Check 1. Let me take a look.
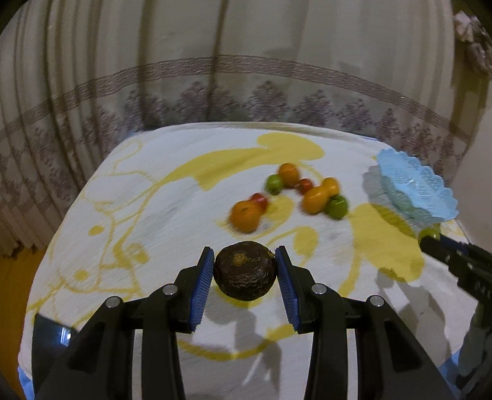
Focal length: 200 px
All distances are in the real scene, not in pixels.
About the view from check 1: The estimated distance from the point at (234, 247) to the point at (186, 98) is 49.5 cm.
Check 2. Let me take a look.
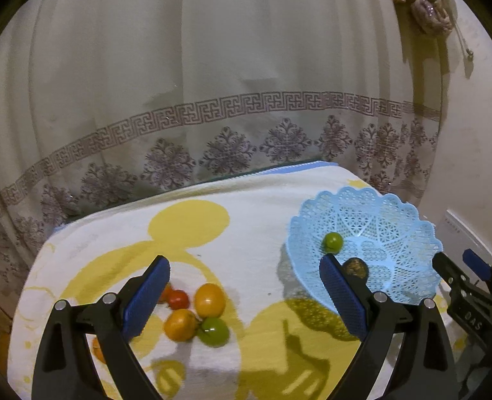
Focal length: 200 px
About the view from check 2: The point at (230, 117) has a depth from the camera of 41.9 cm.
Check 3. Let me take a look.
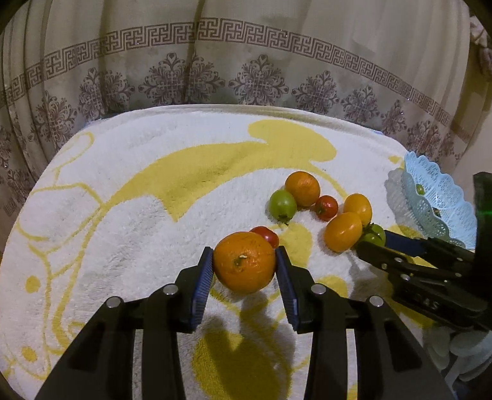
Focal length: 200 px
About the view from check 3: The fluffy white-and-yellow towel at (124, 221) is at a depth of 15.9 cm.
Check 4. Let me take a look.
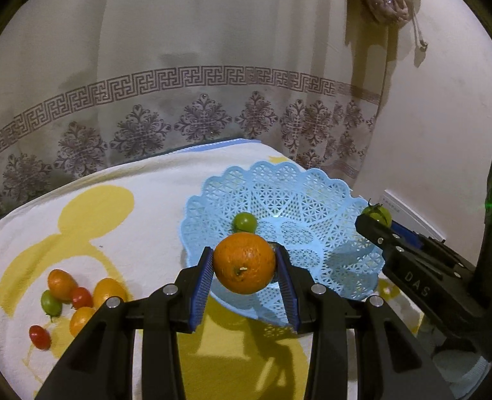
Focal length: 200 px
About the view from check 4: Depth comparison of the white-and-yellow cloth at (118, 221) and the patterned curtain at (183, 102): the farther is the patterned curtain.
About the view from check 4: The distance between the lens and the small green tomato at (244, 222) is 22.4 cm.
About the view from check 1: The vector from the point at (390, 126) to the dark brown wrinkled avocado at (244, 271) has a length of 77.1 cm.
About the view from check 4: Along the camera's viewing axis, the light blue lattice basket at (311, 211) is 26.3 cm out.
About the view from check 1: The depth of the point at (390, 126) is 55.5 cm.
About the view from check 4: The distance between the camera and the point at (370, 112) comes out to 69.2 cm.
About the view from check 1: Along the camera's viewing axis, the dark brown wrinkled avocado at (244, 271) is 10.6 cm out.
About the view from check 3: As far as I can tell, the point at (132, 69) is 29.2 cm from the camera.
